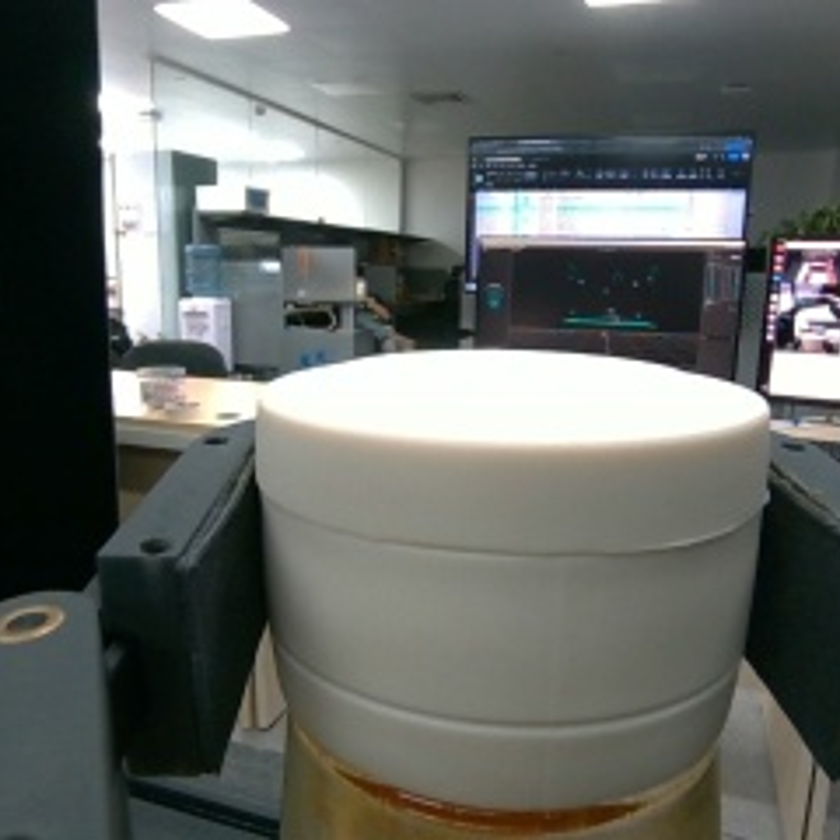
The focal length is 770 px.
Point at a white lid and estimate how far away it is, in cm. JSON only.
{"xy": [512, 526], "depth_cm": 6.6}
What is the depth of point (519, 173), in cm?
414.7
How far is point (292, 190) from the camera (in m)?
5.238
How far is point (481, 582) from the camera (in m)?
0.067
